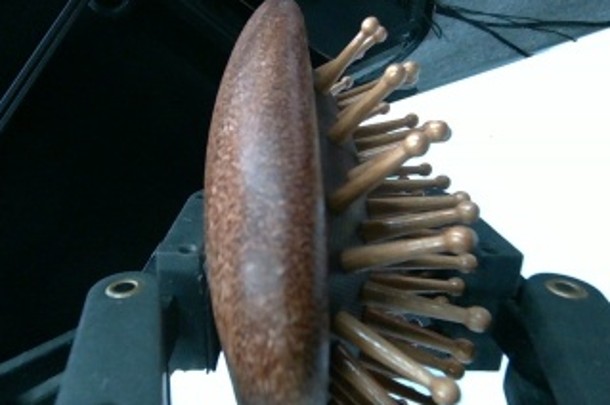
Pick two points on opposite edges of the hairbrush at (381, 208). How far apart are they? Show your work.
True size ≈ 4.7 cm
Edges: (205, 208), (477, 208)
Size in pixels = 477 − 205 = 272 px
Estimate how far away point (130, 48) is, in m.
1.362
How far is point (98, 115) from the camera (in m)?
1.295
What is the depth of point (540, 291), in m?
0.071
